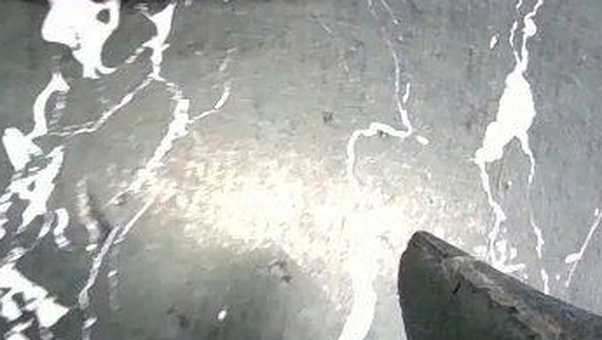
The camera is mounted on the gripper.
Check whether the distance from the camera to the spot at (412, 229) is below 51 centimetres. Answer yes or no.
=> Yes.
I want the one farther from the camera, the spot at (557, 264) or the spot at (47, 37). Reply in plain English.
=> Between the spot at (557, 264) and the spot at (47, 37), the one lying at greater depth is the spot at (557, 264).
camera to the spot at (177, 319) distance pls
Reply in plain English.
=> The camera sees the spot at (177, 319) at a depth of 19.3 centimetres.
